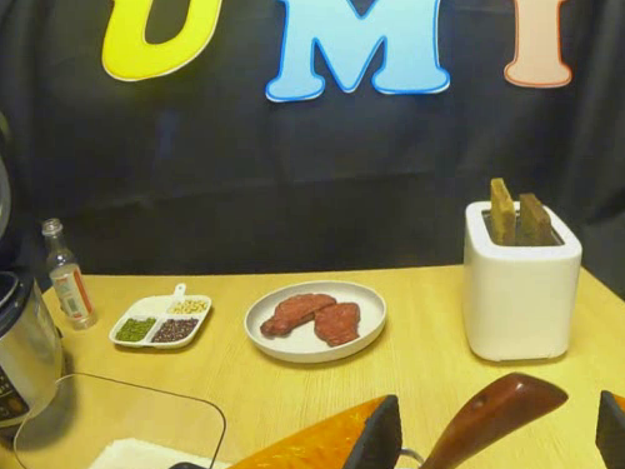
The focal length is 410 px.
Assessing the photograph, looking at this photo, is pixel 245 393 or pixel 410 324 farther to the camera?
pixel 410 324

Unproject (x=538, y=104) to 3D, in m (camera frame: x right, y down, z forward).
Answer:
(0.455, -0.326, 0.712)

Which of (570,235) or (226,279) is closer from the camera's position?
(570,235)

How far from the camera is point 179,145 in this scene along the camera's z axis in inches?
32.96

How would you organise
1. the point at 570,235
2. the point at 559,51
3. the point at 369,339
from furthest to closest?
1. the point at 559,51
2. the point at 369,339
3. the point at 570,235

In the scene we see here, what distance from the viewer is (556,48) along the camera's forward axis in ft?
2.186

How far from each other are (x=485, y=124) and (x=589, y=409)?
0.657m

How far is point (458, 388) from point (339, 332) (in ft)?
0.603

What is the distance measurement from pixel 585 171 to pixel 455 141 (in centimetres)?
31.5

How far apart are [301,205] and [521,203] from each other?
492 mm

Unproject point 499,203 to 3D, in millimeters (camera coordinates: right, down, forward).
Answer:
(207, -41, 410)

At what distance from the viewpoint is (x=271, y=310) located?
603 mm

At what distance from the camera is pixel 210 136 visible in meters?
0.823

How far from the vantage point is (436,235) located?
0.820m

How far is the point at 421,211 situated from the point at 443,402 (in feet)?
1.703

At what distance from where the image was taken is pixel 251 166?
82.8 cm

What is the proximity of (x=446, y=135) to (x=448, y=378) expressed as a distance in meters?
0.558

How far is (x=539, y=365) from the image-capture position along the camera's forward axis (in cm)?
38.2

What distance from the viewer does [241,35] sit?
753 millimetres

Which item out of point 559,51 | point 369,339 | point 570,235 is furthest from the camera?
point 559,51

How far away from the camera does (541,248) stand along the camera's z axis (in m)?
0.353

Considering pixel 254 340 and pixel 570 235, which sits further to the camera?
pixel 254 340

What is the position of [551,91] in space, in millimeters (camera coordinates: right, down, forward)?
(486, -363, 701)
